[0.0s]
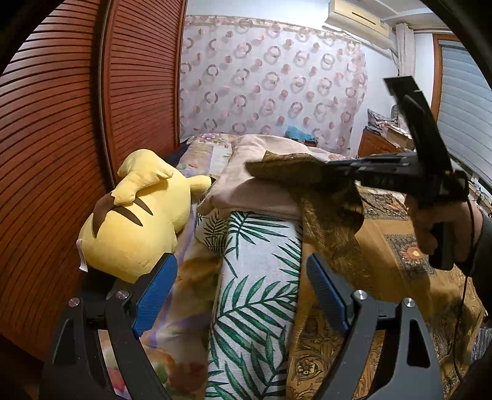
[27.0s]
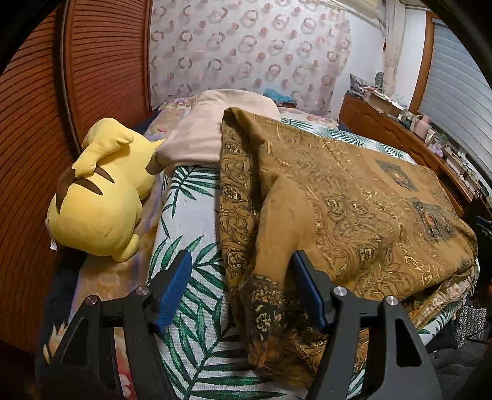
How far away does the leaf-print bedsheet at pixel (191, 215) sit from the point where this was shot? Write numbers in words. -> One hundred sixty-nine millimetres.
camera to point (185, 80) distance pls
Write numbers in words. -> One thousand six hundred three millimetres.
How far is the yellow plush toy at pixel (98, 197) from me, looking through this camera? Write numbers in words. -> Three hundred two millimetres.
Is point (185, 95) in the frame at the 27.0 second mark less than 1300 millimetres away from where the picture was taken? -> No.
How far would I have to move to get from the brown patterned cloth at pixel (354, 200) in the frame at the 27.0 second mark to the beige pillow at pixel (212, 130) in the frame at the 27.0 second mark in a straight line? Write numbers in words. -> Two hundred two millimetres.
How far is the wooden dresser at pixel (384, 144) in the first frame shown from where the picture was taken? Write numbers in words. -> One thousand five hundred one millimetres.
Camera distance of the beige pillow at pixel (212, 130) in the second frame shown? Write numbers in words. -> Two hundred forty-nine millimetres.
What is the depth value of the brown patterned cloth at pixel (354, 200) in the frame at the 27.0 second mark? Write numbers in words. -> One hundred seventy-five millimetres.
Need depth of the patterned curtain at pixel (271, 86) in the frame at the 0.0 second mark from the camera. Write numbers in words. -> One thousand six hundred eighty-six millimetres.
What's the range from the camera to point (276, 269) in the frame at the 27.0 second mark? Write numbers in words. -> Ninety-nine millimetres.
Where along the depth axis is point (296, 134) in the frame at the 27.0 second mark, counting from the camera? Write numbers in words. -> Two hundred seventy-three millimetres.
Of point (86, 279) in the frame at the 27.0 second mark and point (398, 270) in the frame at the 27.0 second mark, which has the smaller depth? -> Point (398, 270) in the frame at the 27.0 second mark.
